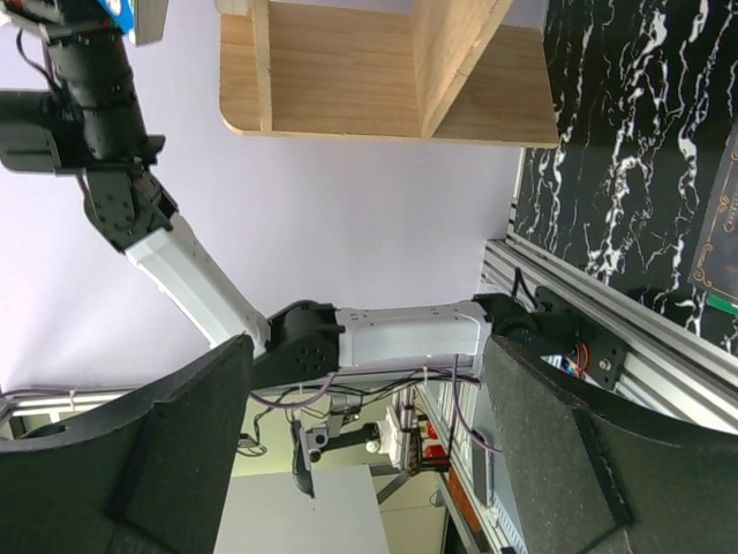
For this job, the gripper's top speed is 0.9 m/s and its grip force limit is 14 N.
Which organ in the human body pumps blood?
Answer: The heart
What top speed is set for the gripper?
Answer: The gripper's top speed is set at 0.9 m/s.
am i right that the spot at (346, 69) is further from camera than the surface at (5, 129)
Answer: yes
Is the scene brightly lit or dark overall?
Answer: Brightly lit
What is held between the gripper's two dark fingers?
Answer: Nothing
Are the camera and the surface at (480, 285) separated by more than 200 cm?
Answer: no
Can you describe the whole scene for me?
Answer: A jointed black and white robot arm is mounted on a metal rail beside a black surface with white marble-like veins. A light wooden compartment unit sits near the top, against a pale background. Two dark gripper fingers frame the bottom of the view, with cables and other equipment visible between them.
